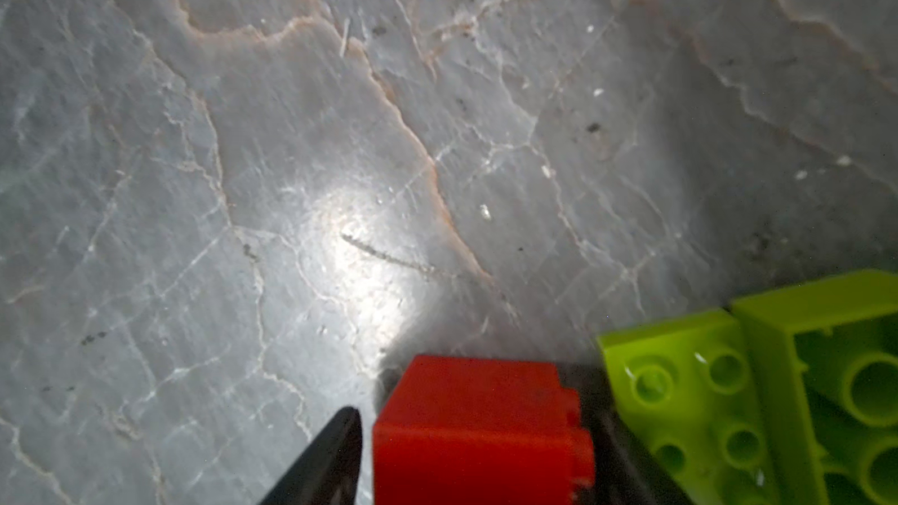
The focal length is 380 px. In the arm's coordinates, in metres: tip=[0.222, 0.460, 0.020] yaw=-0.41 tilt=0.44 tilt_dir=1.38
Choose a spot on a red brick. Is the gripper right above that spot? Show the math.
Red brick: at (475, 451)
Going straight down, the gripper lands at: (475, 424)
Gap right in the picture ≈ 0.002 m
Gap up in the picture ≈ 0.008 m (as if seen from straight overhead; perspective puts the point's pixel below the landing spot)
Picture right, in the arm's axes = (cos(yaw), sin(yaw)) = (cos(-0.41), sin(-0.41)) = (0.917, -0.399)
Picture up, in the arm's axes = (-sin(yaw), cos(yaw)) = (0.399, 0.917)
Move = gap right × picture right + gap up × picture up = 0.002 × (0.917, -0.399) + 0.008 × (0.399, 0.917) = (0.005, 0.007) m
Goal = tip + move = (0.222, 0.460) + (0.005, 0.007) = (0.227, 0.467) m
Length of the move = √(0.005² + 0.007²) = 0.009 m
Lined up (within 0.02 m)? 0.009 < 0.02, so yes
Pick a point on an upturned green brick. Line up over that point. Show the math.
Upturned green brick: at (879, 416)
Going straight down, the gripper lands at: (475, 424)
Gap right in the picture ≈ 0.080 m
Gap up in the picture ≈ 0.013 m
Picture right, in the arm's axes = (cos(yaw), sin(yaw)) = (cos(-0.41), sin(-0.41)) = (0.917, -0.399)
Picture up, in the arm's axes = (-sin(yaw), cos(yaw)) = (0.399, 0.917)
Move = gap right × picture right + gap up × picture up = 0.080 × (0.917, -0.399) + 0.013 × (0.399, 0.917) = (0.079, -0.020) m
Goal = tip + move = (0.222, 0.460) + (0.079, -0.020) = (0.301, 0.440) m
Length of the move = √(0.079² + (-0.020)²) = 0.081 m
Lined up already (within 0.02 m)? 0.081 ≥ 0.02, so no
